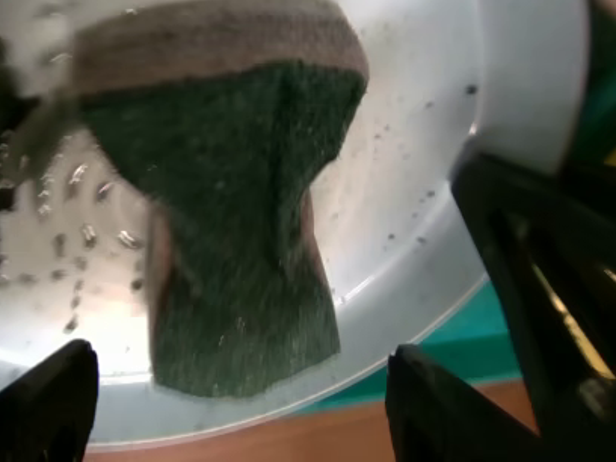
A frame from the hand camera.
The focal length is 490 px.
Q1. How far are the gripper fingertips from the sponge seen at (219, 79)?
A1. approximately 55 mm

